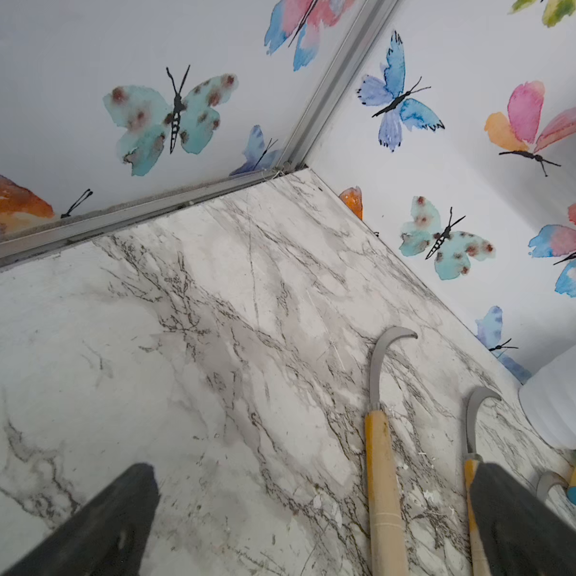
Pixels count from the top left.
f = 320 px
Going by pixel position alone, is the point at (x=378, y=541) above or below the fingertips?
below
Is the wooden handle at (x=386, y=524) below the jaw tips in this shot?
yes
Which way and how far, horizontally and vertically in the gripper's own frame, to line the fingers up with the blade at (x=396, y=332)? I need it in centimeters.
right by 10.7 centimeters; down by 13.2 centimeters
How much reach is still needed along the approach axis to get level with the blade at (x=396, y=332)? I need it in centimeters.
27.2 centimeters
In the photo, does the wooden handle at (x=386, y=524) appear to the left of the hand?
no
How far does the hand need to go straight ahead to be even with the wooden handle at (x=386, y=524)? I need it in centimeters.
7.1 centimeters
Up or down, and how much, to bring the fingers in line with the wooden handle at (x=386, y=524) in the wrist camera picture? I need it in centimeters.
down by 14.9 centimeters
